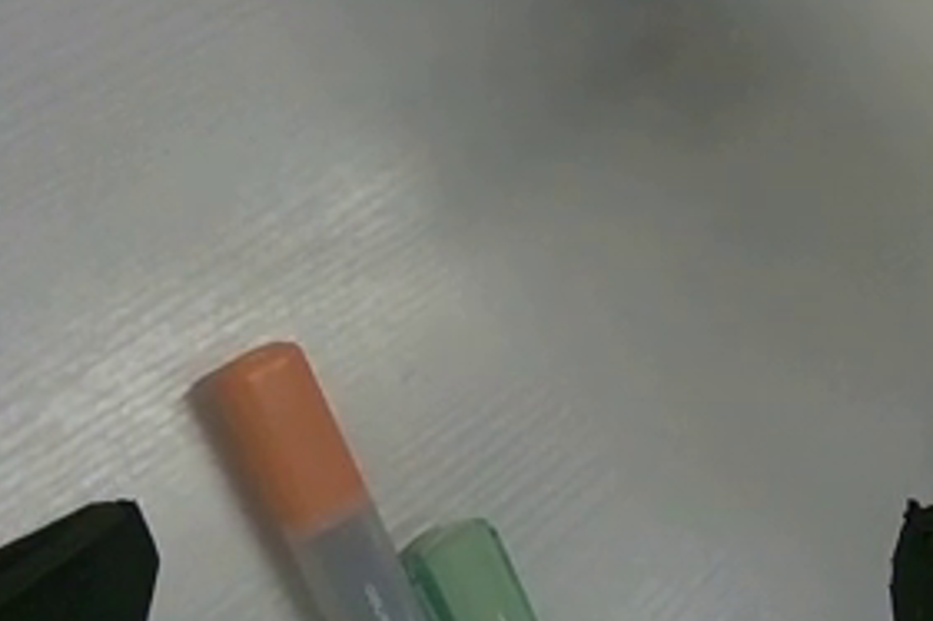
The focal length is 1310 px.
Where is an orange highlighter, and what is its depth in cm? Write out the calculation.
Location: (283, 440)
Edges: (309, 588), (393, 548)
Apparent size = √((393 - 309)² + (588 - 548)²) = 93 px
Actual size ≈ 2.2 cm
Depth = focal length · actual size / apparent size = 1310 · 2.2 / 93 = 31.0 cm
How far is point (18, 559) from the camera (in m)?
0.123
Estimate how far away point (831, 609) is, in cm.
41.1
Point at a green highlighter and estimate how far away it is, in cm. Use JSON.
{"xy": [463, 572], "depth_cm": 33.4}
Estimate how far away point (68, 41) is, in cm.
31.3
